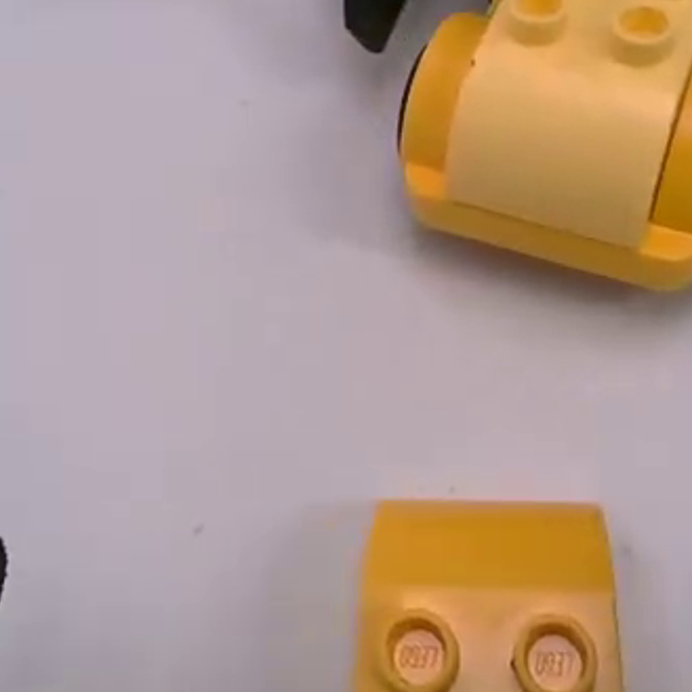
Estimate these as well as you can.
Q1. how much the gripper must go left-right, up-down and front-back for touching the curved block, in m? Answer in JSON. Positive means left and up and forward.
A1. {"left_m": -0.013, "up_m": -0.011, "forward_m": -0.002}

